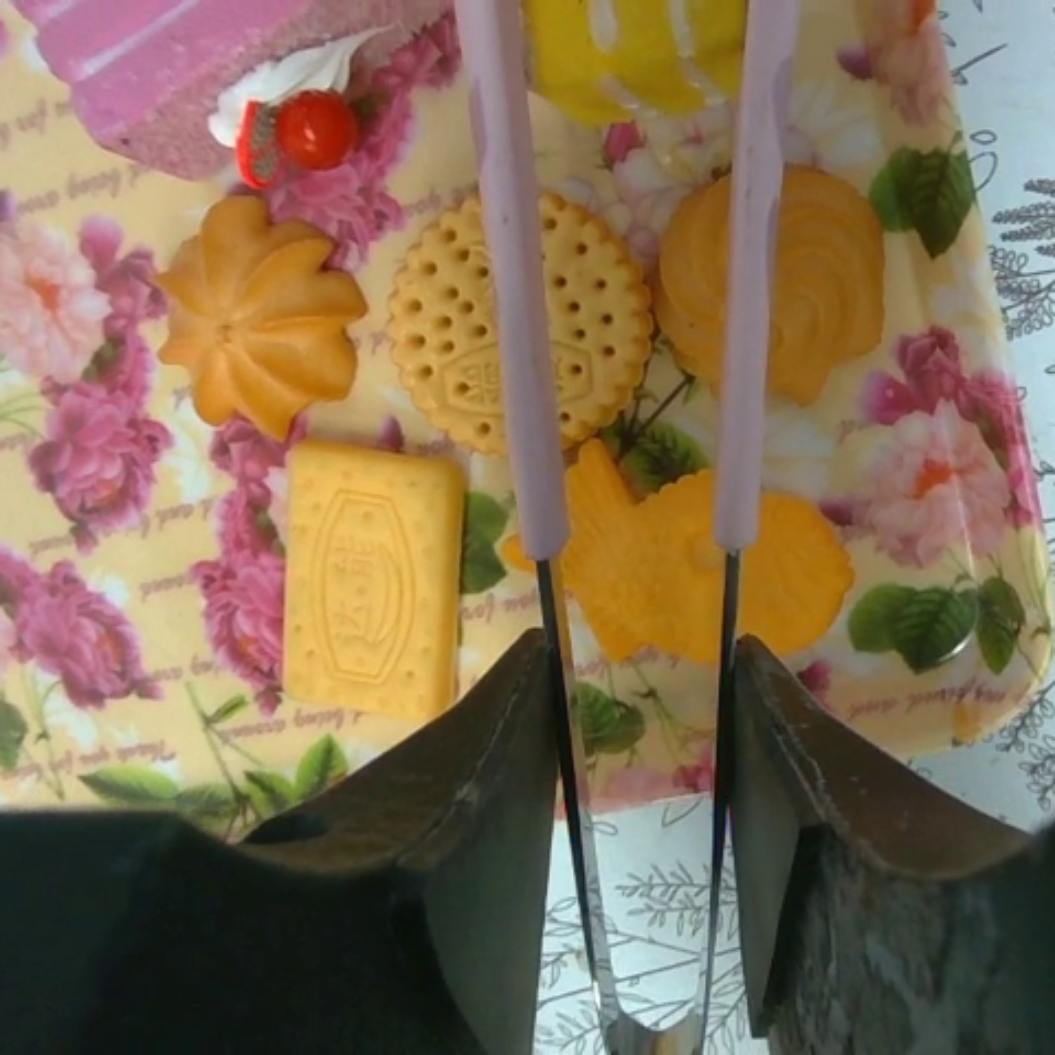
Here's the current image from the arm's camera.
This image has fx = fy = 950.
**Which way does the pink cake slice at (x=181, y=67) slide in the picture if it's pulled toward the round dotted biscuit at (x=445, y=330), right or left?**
right

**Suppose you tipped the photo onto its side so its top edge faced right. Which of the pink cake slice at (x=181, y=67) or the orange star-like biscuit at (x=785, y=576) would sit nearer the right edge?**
the pink cake slice

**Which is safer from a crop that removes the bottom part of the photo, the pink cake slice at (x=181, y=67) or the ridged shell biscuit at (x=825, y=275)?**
the pink cake slice

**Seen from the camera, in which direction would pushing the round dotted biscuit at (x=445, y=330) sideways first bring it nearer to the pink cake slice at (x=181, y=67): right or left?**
left

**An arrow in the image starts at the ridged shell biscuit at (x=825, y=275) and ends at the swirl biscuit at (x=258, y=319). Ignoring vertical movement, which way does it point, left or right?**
left

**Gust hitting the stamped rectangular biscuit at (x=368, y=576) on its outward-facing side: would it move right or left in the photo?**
right

